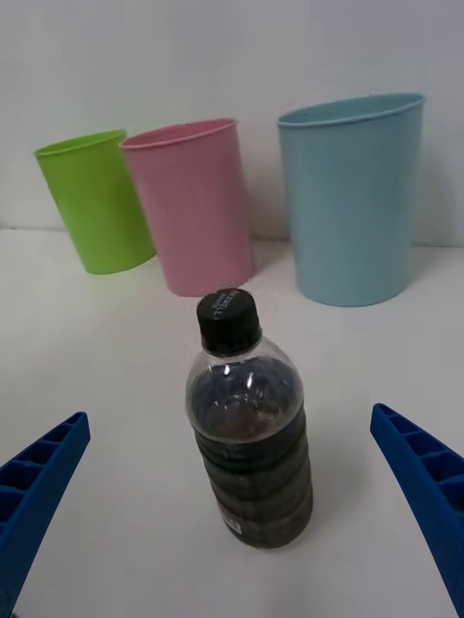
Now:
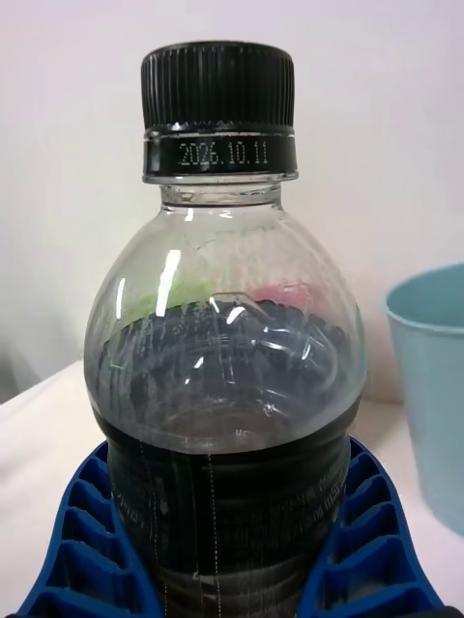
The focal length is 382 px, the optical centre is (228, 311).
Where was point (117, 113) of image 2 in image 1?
out of view
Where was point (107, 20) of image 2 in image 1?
out of view
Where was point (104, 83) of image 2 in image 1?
out of view
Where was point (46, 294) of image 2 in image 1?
out of view
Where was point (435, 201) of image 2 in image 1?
[323, 43]
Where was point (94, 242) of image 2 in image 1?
out of view
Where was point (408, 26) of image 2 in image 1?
out of view
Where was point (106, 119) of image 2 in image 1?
out of view
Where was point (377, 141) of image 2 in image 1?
out of view
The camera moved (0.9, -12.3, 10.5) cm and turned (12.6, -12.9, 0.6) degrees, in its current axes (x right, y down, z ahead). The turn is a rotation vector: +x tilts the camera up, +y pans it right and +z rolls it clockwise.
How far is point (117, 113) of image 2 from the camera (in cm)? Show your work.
In image 1: out of view, so can't triangulate
Estimated depth ≈ 66.3 cm
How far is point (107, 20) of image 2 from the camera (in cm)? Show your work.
In image 1: out of view, so can't triangulate
Estimated depth ≈ 58.7 cm
